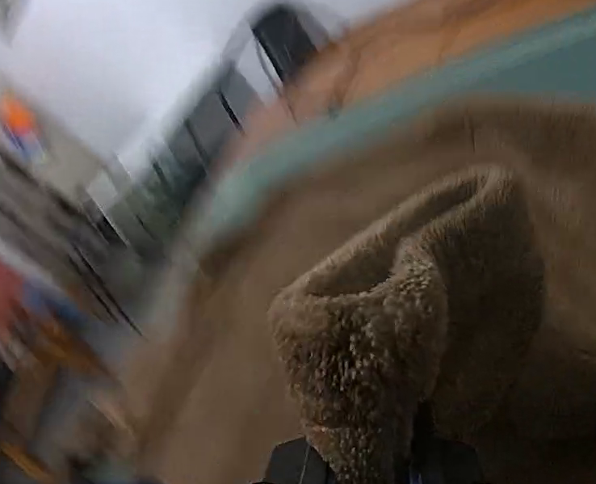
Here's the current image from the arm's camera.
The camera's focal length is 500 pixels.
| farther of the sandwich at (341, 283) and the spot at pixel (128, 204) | Sandwich not visible. |
